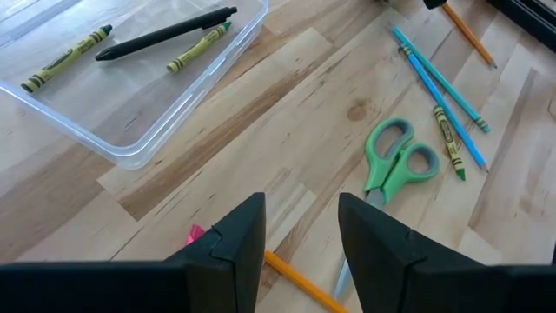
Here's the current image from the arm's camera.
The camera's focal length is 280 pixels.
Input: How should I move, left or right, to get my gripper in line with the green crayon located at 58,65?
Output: left
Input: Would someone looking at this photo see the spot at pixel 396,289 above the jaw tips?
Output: no
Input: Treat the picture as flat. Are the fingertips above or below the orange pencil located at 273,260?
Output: above
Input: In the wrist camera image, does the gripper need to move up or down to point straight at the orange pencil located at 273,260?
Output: down
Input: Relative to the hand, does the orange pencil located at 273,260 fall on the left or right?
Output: left
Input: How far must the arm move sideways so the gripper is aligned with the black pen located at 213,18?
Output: left: 0.08 m
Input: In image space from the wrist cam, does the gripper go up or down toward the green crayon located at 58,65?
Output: up
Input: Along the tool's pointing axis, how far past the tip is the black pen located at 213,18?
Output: 0.22 m
